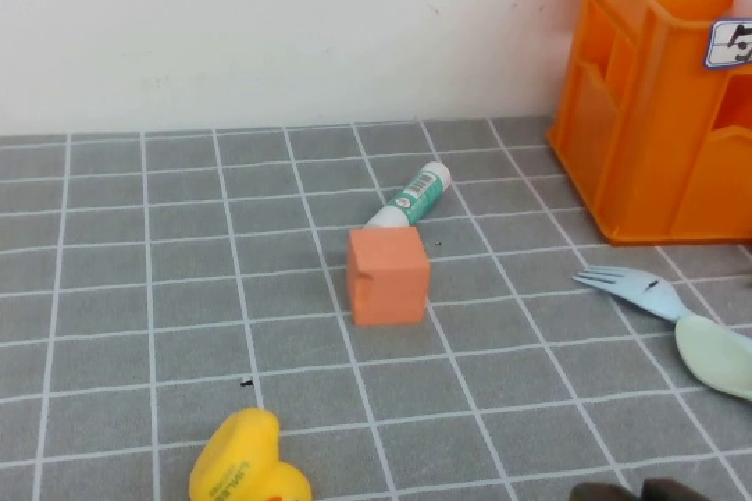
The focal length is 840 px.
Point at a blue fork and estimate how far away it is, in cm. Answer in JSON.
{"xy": [634, 291], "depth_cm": 45.5}
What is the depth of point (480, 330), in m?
0.444
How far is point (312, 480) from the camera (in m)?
0.366
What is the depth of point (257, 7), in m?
0.569
